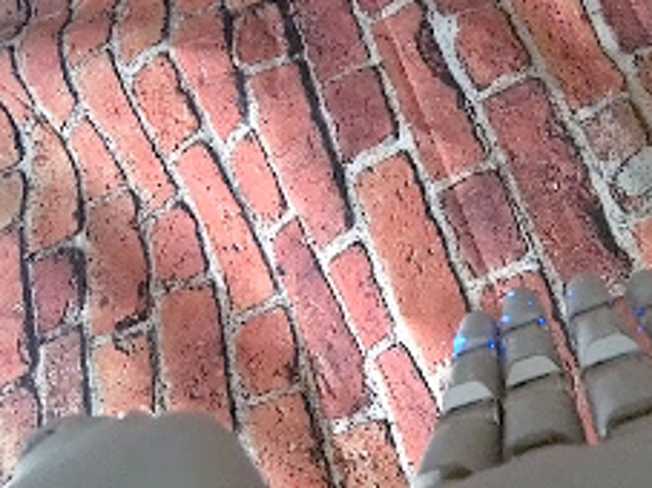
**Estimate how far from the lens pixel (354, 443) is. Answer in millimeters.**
roughly 592 mm

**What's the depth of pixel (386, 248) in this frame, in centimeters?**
roughly 57.5 cm

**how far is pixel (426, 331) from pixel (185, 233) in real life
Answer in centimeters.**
roughly 33.2 cm

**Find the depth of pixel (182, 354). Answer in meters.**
roughly 0.671 m

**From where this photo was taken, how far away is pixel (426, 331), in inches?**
roughly 21.3 in

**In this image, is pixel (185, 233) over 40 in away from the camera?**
no

